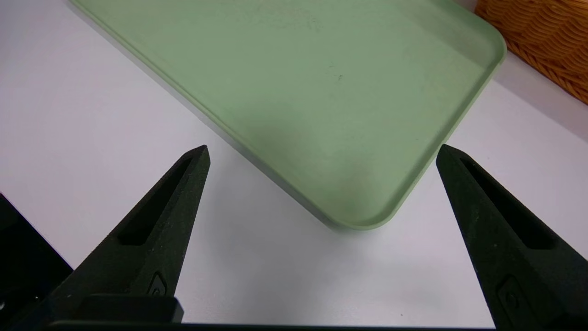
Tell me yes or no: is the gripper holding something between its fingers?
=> No, nothing.
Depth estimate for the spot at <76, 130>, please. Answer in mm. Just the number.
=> 242
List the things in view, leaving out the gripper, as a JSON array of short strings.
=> ["green tray", "brown woven basket", "white table"]
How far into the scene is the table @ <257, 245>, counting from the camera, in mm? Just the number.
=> 221
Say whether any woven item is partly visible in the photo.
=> Yes, one is.
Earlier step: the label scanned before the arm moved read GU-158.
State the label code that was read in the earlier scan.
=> GU-158
